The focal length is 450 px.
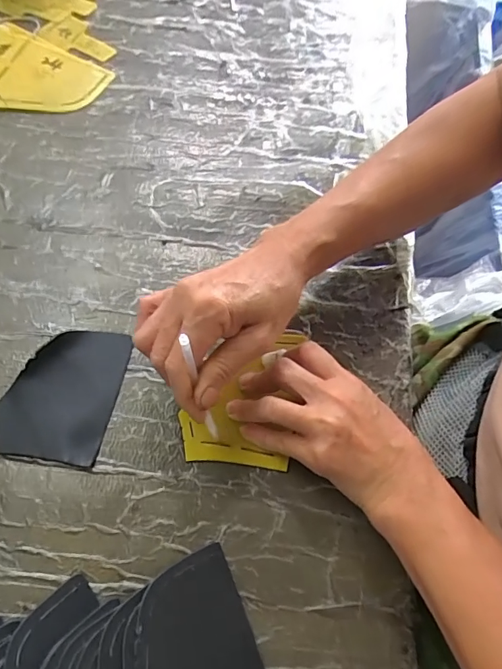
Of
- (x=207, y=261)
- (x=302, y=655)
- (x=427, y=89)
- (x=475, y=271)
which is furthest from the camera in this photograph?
(x=427, y=89)

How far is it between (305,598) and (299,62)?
0.491m

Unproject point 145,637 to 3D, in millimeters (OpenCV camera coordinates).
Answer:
(-67, 194, 256)

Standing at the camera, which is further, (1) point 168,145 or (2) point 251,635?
(1) point 168,145

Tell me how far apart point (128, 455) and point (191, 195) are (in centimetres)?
23.7

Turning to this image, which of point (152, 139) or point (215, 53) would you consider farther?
point (215, 53)

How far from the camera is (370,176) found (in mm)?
339

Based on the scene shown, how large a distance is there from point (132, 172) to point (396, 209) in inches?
9.18

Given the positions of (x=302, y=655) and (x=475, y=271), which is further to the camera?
(x=475, y=271)

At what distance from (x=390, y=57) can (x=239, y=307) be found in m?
0.369

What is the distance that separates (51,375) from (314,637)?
268 mm

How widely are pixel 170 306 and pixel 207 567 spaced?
0.585 ft

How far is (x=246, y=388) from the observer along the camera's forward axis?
338 millimetres

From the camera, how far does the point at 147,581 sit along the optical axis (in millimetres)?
284

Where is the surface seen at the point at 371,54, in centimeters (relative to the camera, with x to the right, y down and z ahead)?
(11.3, -26.8, 50.8)

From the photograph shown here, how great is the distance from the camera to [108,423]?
0.330 meters

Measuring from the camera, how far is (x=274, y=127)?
18.12 inches

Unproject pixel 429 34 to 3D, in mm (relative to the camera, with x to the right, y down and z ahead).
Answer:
(298, -502, 902)

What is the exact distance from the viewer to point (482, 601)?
0.235 m

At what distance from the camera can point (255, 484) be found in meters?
0.320

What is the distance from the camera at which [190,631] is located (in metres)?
0.266

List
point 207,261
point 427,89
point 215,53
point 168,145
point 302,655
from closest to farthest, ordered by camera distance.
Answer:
point 302,655
point 207,261
point 168,145
point 215,53
point 427,89

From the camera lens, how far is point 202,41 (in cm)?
49.9
